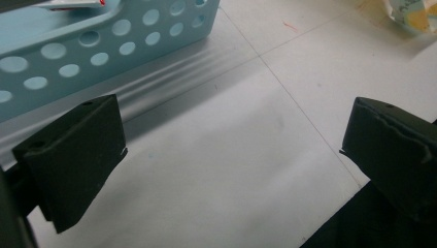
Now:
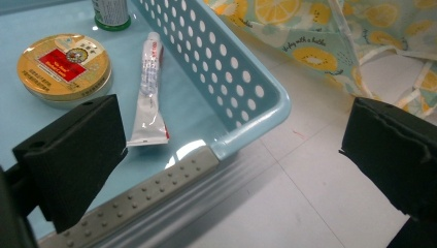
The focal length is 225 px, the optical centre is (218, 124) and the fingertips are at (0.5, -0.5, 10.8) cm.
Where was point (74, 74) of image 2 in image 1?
out of view
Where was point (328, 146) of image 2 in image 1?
[328, 43]
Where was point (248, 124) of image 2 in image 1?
out of view
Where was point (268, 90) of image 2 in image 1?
out of view
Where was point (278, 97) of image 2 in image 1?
out of view
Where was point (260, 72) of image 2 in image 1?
out of view
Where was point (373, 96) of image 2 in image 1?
out of view
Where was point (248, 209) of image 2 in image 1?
[215, 106]
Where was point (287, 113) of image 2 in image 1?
out of view
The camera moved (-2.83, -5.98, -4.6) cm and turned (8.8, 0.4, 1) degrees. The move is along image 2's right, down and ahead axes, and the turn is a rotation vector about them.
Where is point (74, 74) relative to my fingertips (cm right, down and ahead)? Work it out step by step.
In image 1: out of view, so can't triangulate
Depth by eye ≈ 18.9 cm
Right of the camera = (x - centre x) * depth / focal length = (74 - 218) * 18.9 / 225 = -12.1 cm
Down from the camera = (y - centre y) * depth / focal length = (74 - 124) * 18.9 / 225 = -4.2 cm
Offset = (right, down, depth) - fingertips = (-12.1, -4.2, 18.9) - (0.5, -0.5, 10.8) = (-12.6, -3.7, 8.1) cm
Between the fingers? no
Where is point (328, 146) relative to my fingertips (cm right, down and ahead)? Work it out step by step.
In image 1: (328, 43)
Lens distortion: small
Corrected for the turn = (328, 43) rotated by (-8.8, -0.4, -1) degrees = (320, 79)
Disparity in y = 79 - 146 = -67 px
Pixels from centre = 79 - 124 = -45 px
Depth = (focal length * move down - pixels from centre * move ahead) / disparity = (225 * (-5.98) - (-45) * (-4.6)) / (-67) = (-1345.5 - 207) / (-67) = -1552.5 / (-67) = 23.2 cm
Right of the camera = (x - centre x) * depth / focal length = (328 - 218) * 23.2 / 225 = 11.3 cm
Down from the camera = (y - centre y) * depth / focal length = (146 - 124) * 23.2 / 225 = 2.3 cm
Offset = (right, down, depth) - fingertips = (11.3, 2.3, 23.2) - (0.5, -0.5, 10.8) = (10.8, 2.8, 12.4) cm
Between the fingers? no
